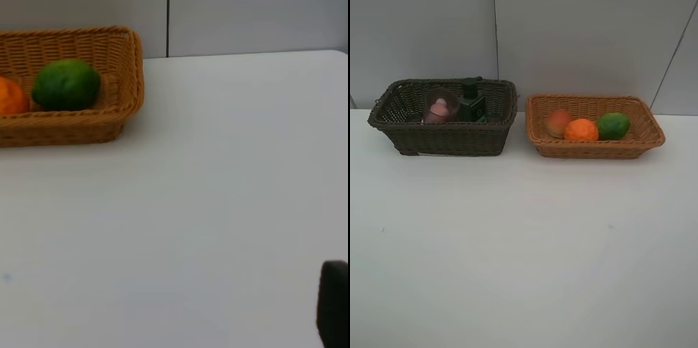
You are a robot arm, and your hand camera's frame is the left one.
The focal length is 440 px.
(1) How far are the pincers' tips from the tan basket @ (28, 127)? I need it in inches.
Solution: 15.7 inches away.
